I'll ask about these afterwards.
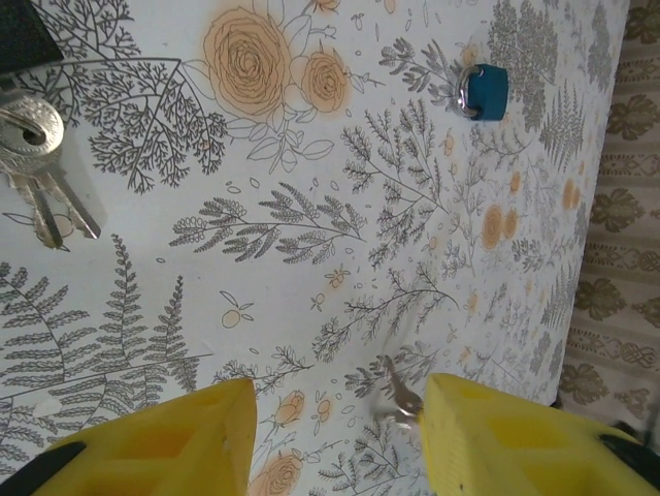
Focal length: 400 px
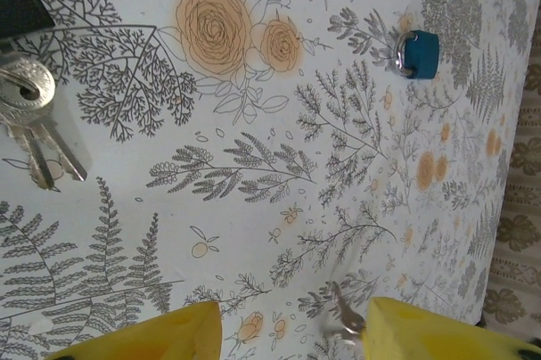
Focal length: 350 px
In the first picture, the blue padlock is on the right.
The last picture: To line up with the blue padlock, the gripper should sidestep right.
